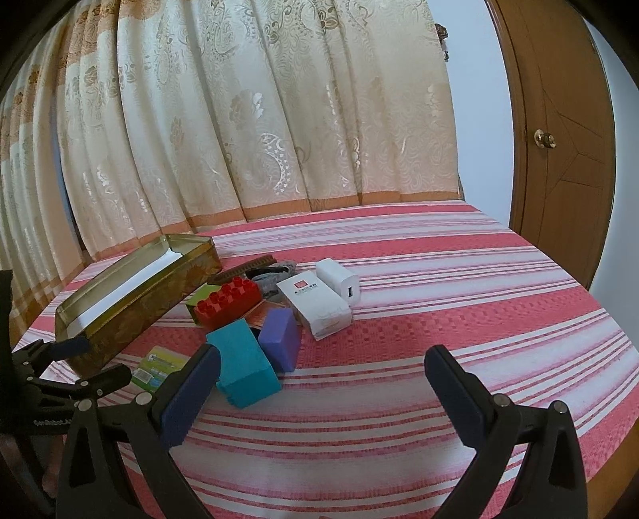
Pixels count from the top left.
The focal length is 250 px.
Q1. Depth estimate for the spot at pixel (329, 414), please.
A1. About 15.2 centimetres

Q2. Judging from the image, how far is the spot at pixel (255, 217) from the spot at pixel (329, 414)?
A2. About 49.4 centimetres

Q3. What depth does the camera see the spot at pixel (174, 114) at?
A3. About 40.1 centimetres

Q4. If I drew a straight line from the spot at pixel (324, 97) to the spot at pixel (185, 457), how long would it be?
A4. About 57.1 centimetres

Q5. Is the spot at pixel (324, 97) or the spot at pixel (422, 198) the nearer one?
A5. The spot at pixel (324, 97)

